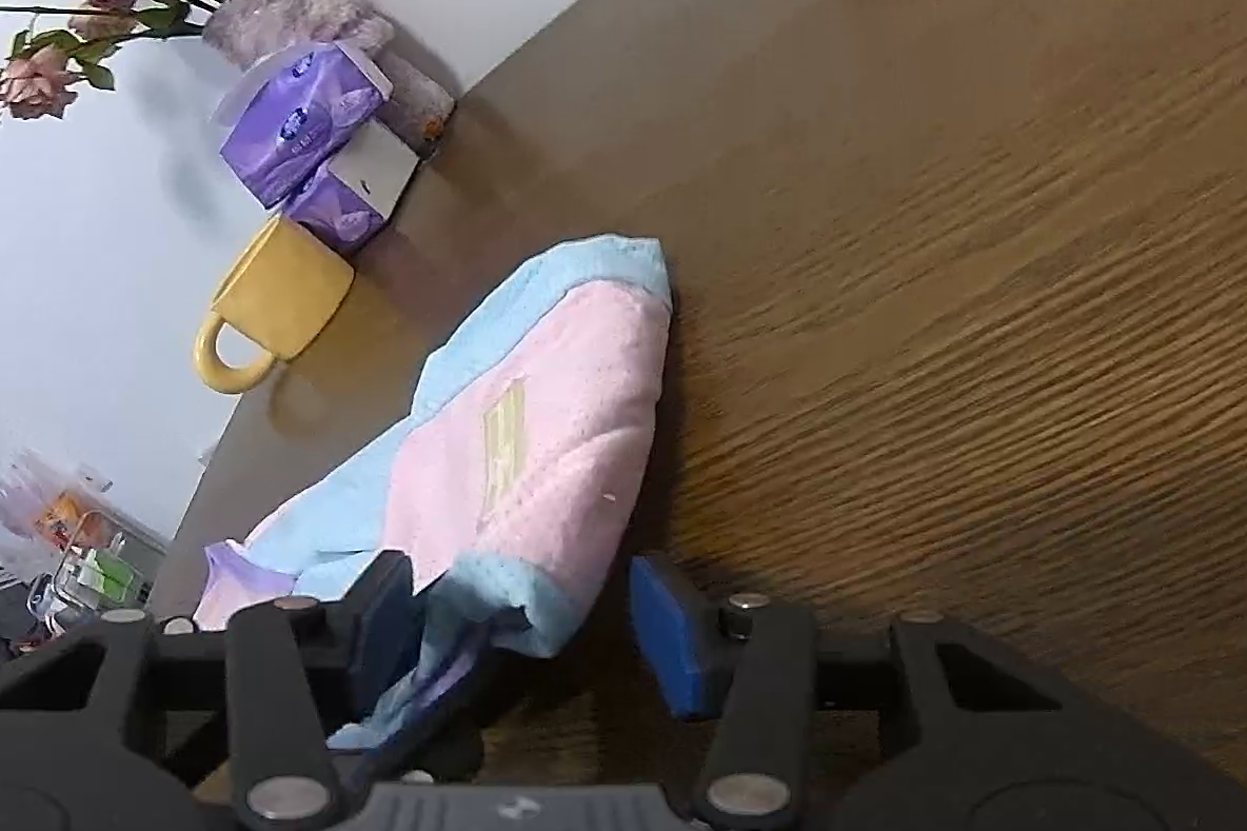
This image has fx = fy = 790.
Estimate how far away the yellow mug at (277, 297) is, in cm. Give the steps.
Physical size ≈ 14.7 cm
Endpoints: (208, 388), (321, 241)
Size in pixels = √((321 − 208)² + (388 − 241)²) = 185 px
Distance from the camera = focal length × physical size / size in pixels = 790 × 14.7 / 185 = 62.8 cm
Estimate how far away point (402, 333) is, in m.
0.443
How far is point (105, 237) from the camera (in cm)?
104.2
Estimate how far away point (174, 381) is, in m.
1.259
